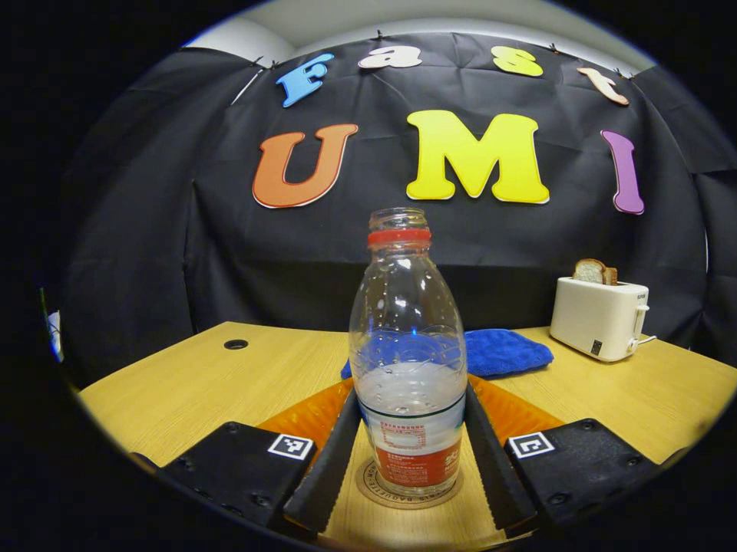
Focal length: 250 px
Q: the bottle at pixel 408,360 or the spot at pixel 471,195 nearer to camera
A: The bottle at pixel 408,360
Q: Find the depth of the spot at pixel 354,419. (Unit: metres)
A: 0.10 m
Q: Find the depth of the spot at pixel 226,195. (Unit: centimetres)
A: 54 cm
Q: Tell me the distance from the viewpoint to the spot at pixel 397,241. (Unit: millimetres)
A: 97 mm
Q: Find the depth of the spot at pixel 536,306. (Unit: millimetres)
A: 435 mm
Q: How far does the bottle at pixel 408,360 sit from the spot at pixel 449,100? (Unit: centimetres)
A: 66 cm
